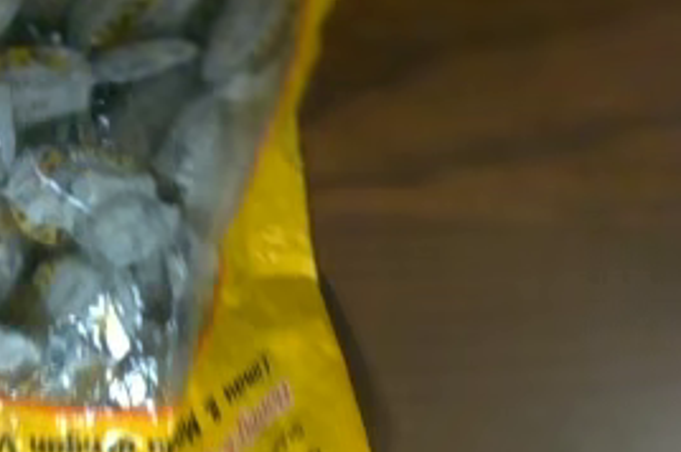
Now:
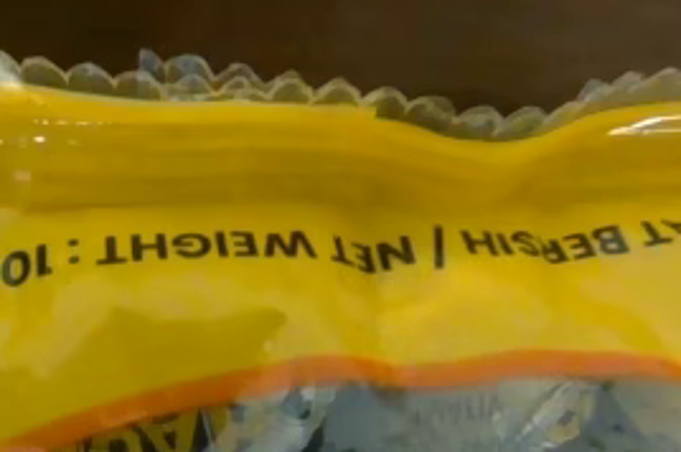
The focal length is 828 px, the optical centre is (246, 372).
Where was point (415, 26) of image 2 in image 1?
out of view
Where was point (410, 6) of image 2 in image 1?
out of view
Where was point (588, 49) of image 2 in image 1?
out of view
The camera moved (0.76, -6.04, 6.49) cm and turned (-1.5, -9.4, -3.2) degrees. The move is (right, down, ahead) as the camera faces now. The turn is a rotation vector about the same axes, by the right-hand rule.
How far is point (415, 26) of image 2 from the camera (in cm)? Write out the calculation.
In image 1: out of view, so can't triangulate
Estimated depth ≈ 8.0 cm
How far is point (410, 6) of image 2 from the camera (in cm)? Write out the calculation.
In image 1: out of view, so can't triangulate
Estimated depth ≈ 7.9 cm
